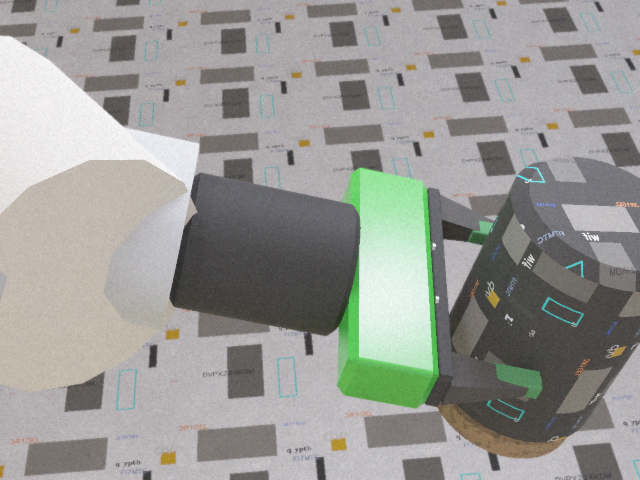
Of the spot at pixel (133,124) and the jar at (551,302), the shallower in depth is the jar at (551,302).
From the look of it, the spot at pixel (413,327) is 45.6 cm from the camera.
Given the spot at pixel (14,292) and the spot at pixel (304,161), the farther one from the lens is the spot at pixel (304,161).
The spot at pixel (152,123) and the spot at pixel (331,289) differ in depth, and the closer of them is the spot at pixel (331,289).
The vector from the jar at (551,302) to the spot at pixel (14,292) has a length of 21.5 cm.
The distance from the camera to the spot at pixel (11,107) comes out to 42.9 cm.
